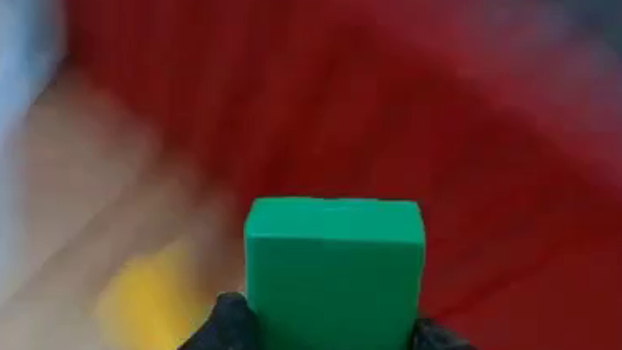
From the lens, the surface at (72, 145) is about 0.327 metres away.
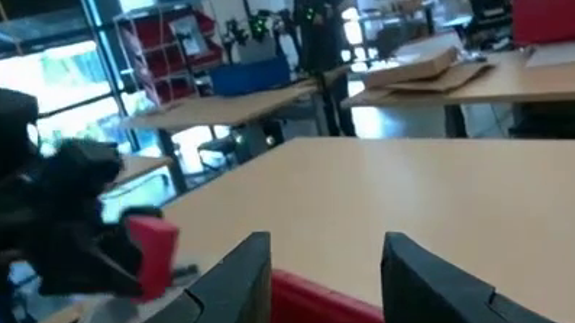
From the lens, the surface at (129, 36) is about 4.618 metres away.
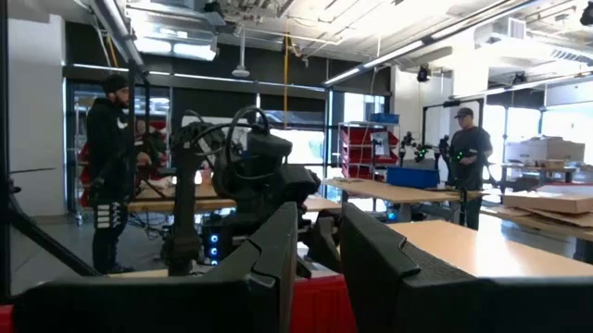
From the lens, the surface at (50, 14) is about 4.224 metres away.
